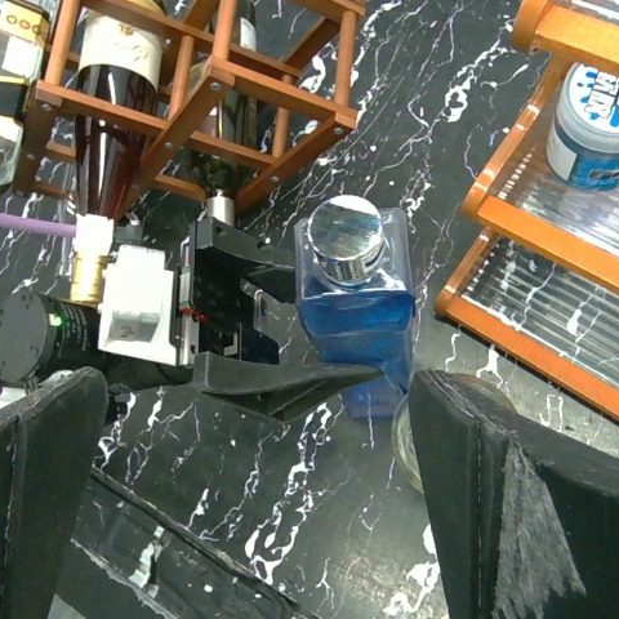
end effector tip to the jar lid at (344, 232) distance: 5.6 inches
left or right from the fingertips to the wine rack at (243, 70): Left
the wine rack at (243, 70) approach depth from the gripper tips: 12.5 inches
